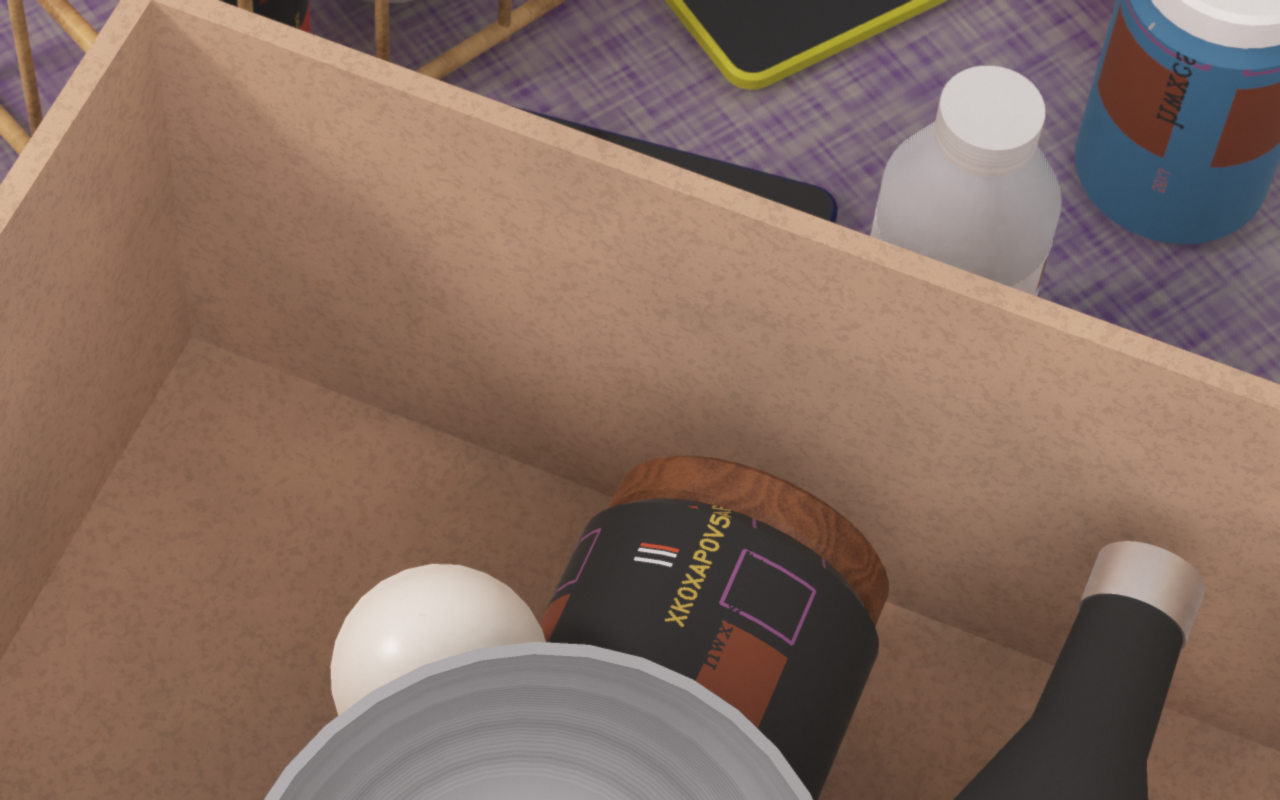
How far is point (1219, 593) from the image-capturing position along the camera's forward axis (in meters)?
0.890

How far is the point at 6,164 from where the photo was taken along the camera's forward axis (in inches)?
40.87

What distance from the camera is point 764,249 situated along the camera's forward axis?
84.3 centimetres

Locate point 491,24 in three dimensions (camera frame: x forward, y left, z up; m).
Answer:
(1.071, 0.050, 0.127)

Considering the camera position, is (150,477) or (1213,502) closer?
(1213,502)

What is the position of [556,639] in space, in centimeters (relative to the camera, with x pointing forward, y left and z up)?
(84.8, 2.2, -6.4)

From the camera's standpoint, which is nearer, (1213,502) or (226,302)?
(1213,502)

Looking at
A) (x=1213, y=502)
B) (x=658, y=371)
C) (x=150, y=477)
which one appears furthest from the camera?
(x=150, y=477)

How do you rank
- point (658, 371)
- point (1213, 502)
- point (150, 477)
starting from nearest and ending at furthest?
point (1213, 502)
point (658, 371)
point (150, 477)

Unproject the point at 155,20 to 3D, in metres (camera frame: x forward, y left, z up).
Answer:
(0.869, 0.133, 0.104)

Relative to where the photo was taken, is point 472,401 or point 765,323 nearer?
point 765,323

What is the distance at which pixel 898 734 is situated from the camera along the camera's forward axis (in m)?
0.942

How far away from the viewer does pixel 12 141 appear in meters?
1.035

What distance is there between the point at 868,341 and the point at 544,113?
0.237m

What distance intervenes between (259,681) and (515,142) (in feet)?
0.638

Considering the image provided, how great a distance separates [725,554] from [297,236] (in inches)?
6.85

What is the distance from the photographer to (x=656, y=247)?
862 millimetres

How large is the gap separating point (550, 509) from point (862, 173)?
168mm

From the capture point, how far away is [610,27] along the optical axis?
42.61 inches

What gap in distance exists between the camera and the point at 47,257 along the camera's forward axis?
2.811 ft

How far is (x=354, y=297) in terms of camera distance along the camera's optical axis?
0.945 metres

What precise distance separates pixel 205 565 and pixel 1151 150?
0.324 m

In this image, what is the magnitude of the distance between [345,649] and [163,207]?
0.612 feet
